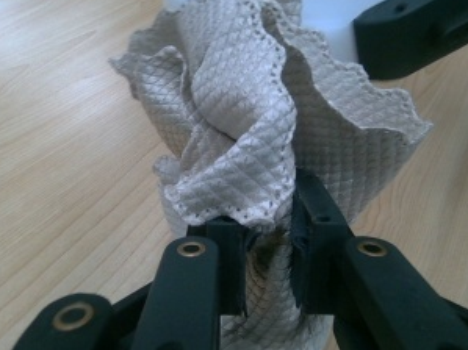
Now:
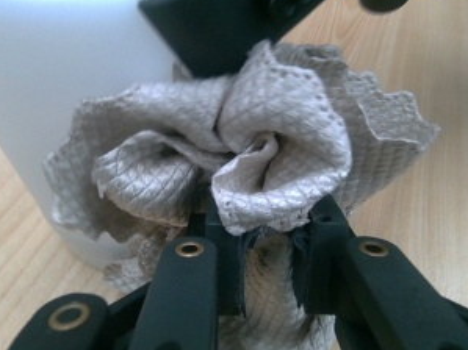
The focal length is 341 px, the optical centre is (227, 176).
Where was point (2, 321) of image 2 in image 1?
[130, 272]
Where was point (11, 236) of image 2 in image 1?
[137, 209]
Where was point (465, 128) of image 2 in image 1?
out of view
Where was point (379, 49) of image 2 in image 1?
out of view
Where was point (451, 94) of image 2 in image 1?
out of view
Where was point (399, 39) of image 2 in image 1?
out of view
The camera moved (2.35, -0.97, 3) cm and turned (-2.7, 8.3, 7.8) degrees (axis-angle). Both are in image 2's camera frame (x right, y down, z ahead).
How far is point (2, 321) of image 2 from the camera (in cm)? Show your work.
Same point in image 1: (130, 272)
Lens distortion: small
Corrected for the turn = (130, 272) rotated by (2.7, -8.3, -7.8) degrees = (90, 275)
Parallax in x = 90 - 2 = 88 px
Pixels from centre = 90 - 227 = -137 px
Depth = (focal length · move right - pixels from centre · move ahead) / parallax = (341 · 2.35 - (-137) · 3) / 88 = (801.35 - (-411)) / 88 = 1212.35 / 88 = 13.8 cm
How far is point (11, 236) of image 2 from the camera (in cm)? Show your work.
Same point in image 1: (137, 209)
Lens distortion: small
Corrected for the turn = (137, 209) rotated by (2.7, -8.3, -7.8) degrees = (87, 210)
Parallax in x = 87 - 11 = 76 px
Pixels from centre = 87 - 227 = -140 px
Depth = (focal length · move right - pixels from centre · move ahead) / parallax = (341 · 2.35 - (-140) · 3) / 76 = (801.35 - (-420)) / 76 = 1221.35 / 76 = 16.1 cm
